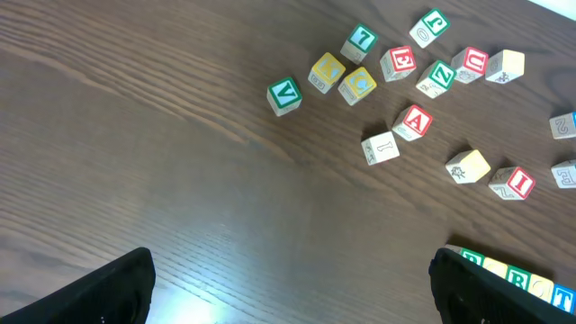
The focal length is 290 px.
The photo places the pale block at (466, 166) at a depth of 13.6 in.
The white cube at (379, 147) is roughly 1.4 in across.
